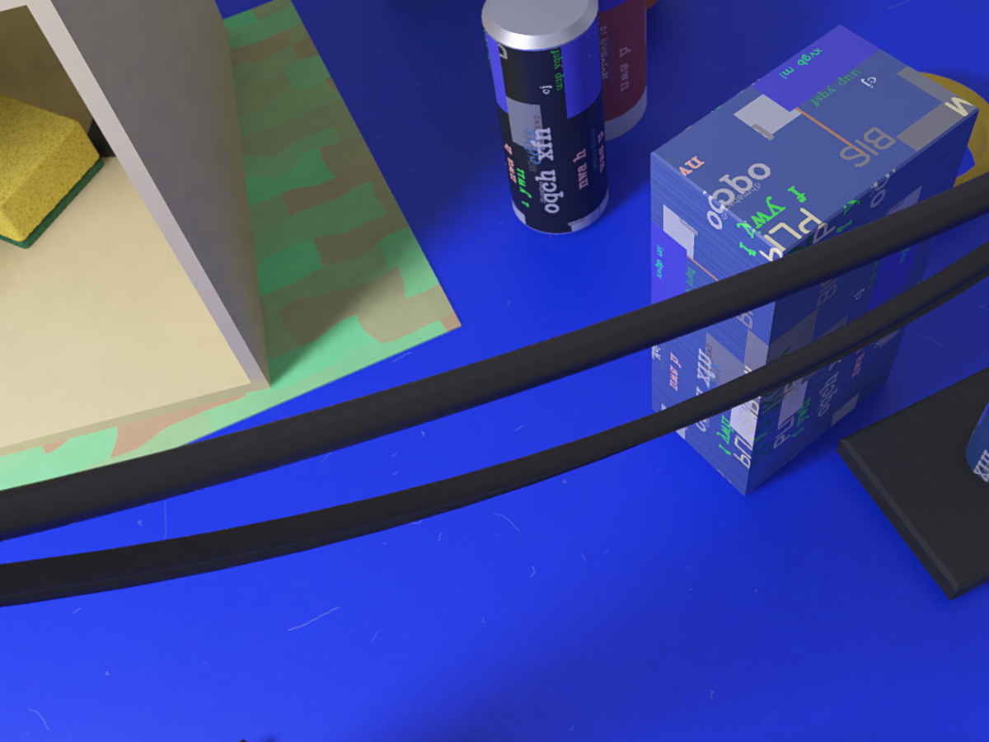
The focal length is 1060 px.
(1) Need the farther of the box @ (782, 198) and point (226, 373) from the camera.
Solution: Point (226, 373)
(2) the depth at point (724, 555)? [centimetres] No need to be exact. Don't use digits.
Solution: Forty-seven centimetres
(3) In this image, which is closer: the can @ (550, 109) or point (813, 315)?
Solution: Point (813, 315)
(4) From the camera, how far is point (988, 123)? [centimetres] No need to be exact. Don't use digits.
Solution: Fifty-five centimetres
